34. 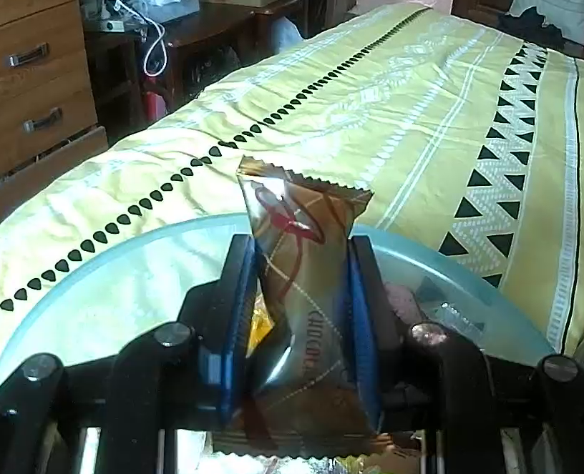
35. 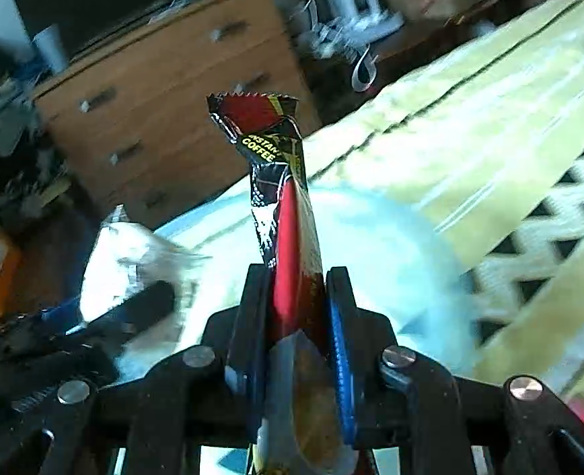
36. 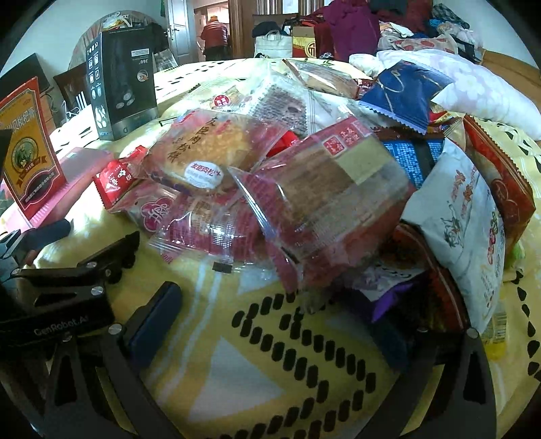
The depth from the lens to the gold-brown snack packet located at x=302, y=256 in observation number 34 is 11 cm.
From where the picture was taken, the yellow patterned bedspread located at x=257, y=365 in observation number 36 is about 7 cm away.
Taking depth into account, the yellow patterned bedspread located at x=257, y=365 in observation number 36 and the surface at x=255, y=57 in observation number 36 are 185 cm apart.
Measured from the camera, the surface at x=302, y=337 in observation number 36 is 8 cm away.
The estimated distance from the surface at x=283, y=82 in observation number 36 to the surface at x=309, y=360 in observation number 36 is 16 cm.
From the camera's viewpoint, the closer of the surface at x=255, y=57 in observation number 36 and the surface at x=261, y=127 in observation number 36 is the surface at x=261, y=127 in observation number 36.
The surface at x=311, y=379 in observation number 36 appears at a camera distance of 6 cm.
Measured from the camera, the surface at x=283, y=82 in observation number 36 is 12 cm away.
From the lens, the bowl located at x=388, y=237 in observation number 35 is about 36 cm away.
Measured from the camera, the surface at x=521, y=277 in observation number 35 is 39 cm away.
